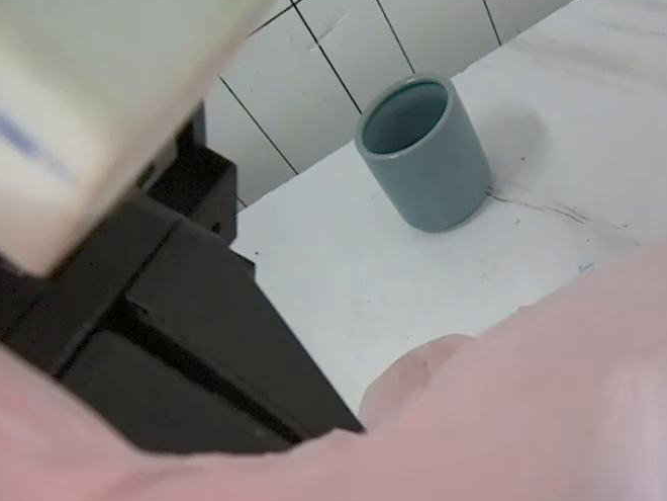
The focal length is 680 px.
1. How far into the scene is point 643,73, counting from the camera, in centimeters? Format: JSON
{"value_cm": 48.0}
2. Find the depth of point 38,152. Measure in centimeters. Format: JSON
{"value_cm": 5.4}
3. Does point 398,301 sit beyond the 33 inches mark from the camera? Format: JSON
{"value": false}
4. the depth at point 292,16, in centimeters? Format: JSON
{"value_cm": 60.2}
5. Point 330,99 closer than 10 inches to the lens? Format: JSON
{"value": false}
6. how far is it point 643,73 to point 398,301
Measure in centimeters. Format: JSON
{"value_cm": 23.4}
